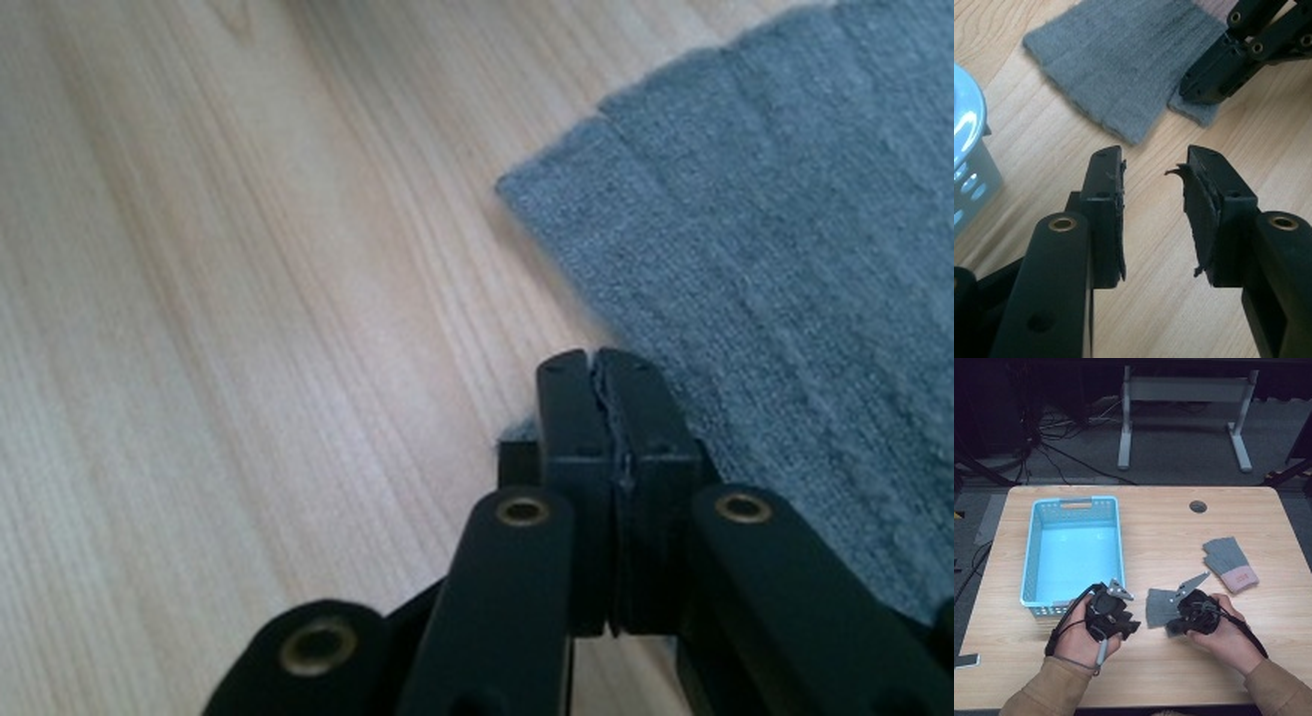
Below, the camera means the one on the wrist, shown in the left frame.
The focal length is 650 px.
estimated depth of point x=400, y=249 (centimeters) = 13.0
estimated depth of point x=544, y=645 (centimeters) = 5.1
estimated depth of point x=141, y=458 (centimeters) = 13.3
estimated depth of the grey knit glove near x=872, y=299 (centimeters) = 10.7
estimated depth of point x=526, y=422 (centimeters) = 11.8
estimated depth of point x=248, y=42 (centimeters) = 14.8
